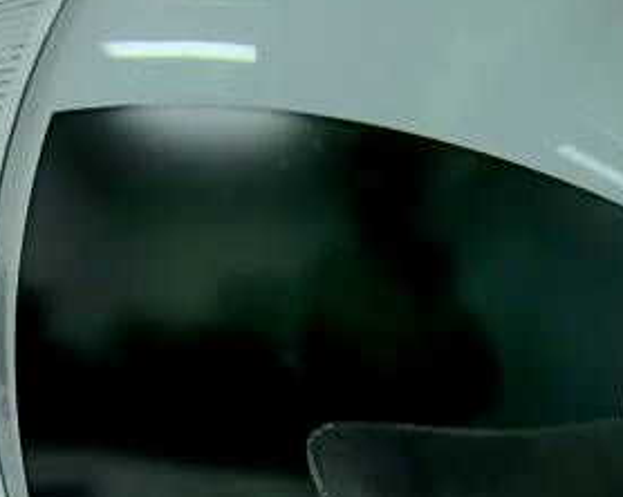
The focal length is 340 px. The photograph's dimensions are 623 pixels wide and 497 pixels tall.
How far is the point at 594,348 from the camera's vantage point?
246mm

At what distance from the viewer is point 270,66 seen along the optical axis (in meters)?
0.481

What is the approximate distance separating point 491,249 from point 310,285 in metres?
0.155

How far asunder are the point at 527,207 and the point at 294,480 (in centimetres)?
31.2

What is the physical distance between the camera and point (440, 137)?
0.483 metres

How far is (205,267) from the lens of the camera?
25.9 centimetres

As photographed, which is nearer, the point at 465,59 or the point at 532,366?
the point at 532,366

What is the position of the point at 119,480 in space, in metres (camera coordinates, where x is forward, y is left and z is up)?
(0.221, 0.167, -0.169)

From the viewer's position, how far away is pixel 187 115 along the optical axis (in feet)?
0.938

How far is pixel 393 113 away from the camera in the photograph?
483 millimetres

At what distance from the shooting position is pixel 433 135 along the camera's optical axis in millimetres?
482

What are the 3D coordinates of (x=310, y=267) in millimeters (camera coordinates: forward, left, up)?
(259, 1, -14)

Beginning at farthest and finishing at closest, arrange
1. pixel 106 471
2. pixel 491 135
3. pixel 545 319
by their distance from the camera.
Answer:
pixel 491 135
pixel 545 319
pixel 106 471

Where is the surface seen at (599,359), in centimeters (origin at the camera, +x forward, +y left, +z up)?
(24.4, -28.2, -9.0)

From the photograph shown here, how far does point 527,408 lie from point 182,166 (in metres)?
0.354

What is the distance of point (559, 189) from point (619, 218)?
0.291 feet

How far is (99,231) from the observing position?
26.6 cm

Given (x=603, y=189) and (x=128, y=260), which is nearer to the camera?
(x=128, y=260)

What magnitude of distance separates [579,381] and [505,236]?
0.162 meters

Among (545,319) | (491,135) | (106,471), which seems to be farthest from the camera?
(491,135)

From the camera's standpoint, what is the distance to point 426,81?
1.628 ft

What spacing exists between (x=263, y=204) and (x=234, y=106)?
0.292 ft

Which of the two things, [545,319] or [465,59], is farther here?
[465,59]
